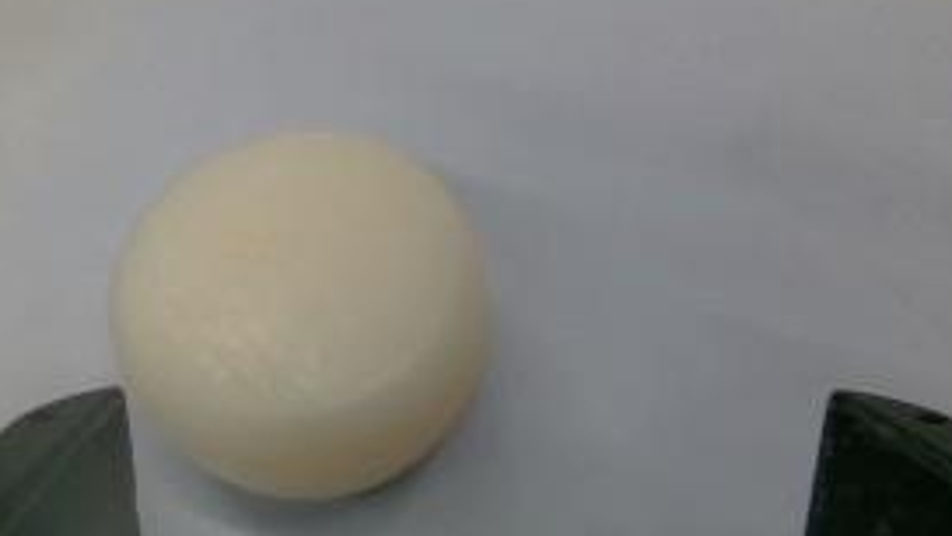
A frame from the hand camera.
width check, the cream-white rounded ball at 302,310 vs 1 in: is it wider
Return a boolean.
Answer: True
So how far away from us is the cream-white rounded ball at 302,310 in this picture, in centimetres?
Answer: 13 cm
